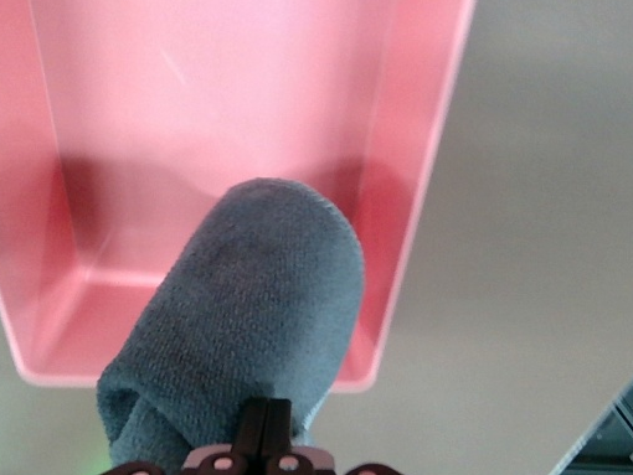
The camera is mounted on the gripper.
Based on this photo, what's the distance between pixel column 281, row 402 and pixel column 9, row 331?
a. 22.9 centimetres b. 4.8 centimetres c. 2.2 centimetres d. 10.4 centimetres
a. 22.9 centimetres
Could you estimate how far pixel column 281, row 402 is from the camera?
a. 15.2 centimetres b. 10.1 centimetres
a. 15.2 centimetres
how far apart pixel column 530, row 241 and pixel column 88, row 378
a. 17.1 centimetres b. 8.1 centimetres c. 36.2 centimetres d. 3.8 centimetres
c. 36.2 centimetres
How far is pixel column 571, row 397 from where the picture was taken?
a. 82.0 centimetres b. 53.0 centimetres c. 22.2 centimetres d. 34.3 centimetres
b. 53.0 centimetres
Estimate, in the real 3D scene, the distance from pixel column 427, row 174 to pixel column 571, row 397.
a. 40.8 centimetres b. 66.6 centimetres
a. 40.8 centimetres
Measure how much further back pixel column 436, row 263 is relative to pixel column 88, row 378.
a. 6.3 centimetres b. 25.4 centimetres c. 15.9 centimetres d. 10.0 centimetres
d. 10.0 centimetres
